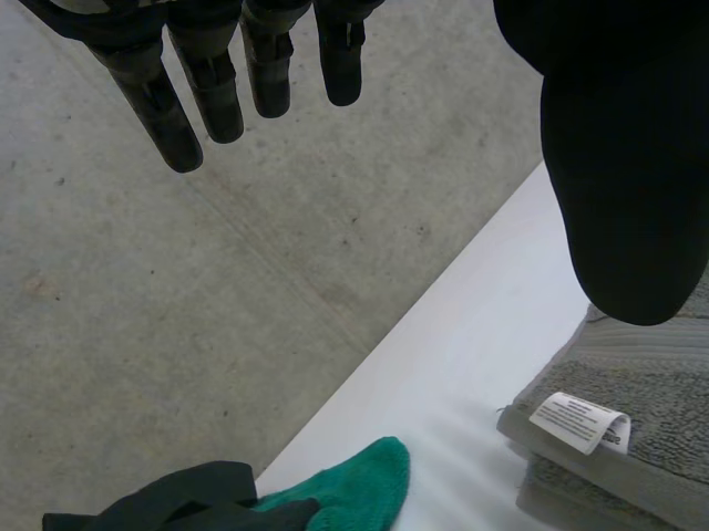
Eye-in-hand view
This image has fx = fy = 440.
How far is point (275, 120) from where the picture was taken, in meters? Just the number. 0.677
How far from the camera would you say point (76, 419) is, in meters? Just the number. 0.577
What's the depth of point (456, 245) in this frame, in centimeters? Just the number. 75.1
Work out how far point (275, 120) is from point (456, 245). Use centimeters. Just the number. 36.4
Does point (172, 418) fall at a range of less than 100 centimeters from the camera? Yes.
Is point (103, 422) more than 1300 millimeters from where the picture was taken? No.
